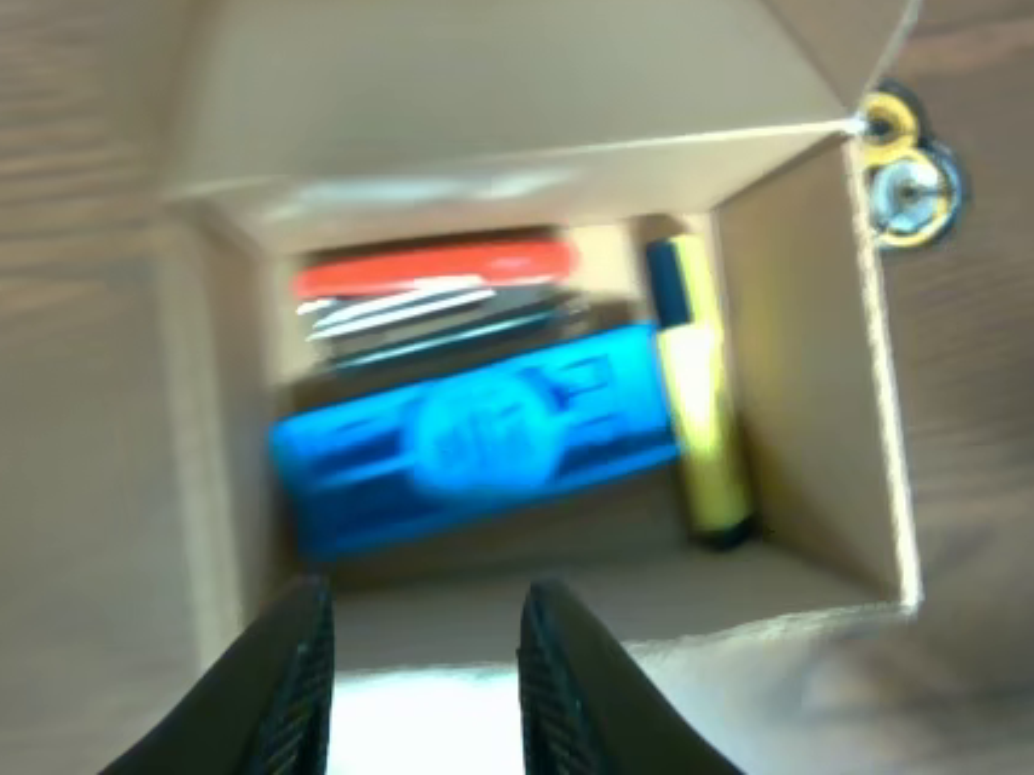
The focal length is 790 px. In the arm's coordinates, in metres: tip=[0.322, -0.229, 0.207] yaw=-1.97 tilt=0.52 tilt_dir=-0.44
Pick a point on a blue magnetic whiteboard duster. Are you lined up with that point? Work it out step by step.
Blue magnetic whiteboard duster: at (454, 449)
Going straight down, the gripper lands at: (403, 469)
Error right in the picture ~ 0.018 m
Error up in the picture ~ 0.008 m
Picture right, in the arm's axes = (cos(yaw), sin(yaw)) = (cos(-1.97), sin(-1.97)) = (-0.389, -0.921)
Picture up, in the arm's axes = (-sin(yaw), cos(yaw)) = (0.921, -0.389)
Move = error right * picture right + error up * picture up = 0.018 * (-0.389, -0.921) + 0.008 * (0.921, -0.389) = (0.000, -0.020) m
New position = tip + move = (0.322, -0.229) + (0.000, -0.020) = (0.322, -0.249) m
Distance to move = sqrt(0.000**2 + (-0.020)**2) = 0.02000 m
Lined up (within 0.02 m)? 0.02000 >= 0.02, so no
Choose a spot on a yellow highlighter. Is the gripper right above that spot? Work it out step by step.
Yellow highlighter: at (681, 274)
Going straight down, the gripper lands at: (403, 469)
Error right in the picture ~ 0.103 m
Error up in the picture ~ 0.073 m
Picture right, in the arm's axes = (cos(yaw), sin(yaw)) = (cos(-1.97), sin(-1.97)) = (-0.389, -0.921)
Picture up, in the arm's axes = (-sin(yaw), cos(yaw)) = (0.921, -0.389)
Move = error right * picture right + error up * picture up = 0.103 * (-0.389, -0.921) + 0.073 * (0.921, -0.389) = (0.027, -0.123) m
New position = tip + move = (0.322, -0.229) + (0.027, -0.123) = (0.349, -0.352) m
Distance to move = sqrt(0.027**2 + (-0.123)**2) = 0.126 m
Lined up (within 0.02 m)? 0.126 >= 0.02, so no
